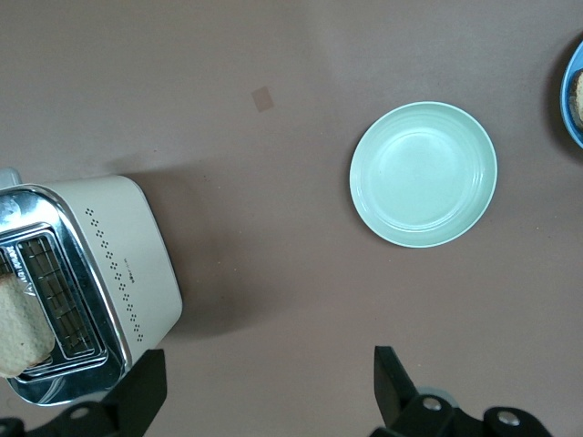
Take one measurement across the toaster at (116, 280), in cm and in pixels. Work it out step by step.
Actual span ≈ 18.6 cm
Opposite edges: (23, 287), (174, 277)
Apparent span = √((174 − 23)² + (287 − 277)²) = 151 px
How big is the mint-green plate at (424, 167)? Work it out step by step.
Actual span ≈ 20.0 cm
Opposite edges: (350, 174), (496, 174)
Apparent span = 496 − 350 = 146 px
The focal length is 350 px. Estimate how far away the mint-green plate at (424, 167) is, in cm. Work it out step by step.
Depth = focal length × actual span ÷ apparent span = 350 × 20.0 ÷ 146 = 47.9 cm
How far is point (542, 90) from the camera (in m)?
0.47
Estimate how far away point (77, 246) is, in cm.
36.4
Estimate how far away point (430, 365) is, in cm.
55.9
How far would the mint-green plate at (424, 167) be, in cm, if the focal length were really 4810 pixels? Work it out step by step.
Depth = focal length × actual span ÷ apparent span = 4810 × 20.0 ÷ 146 = 658.9 cm
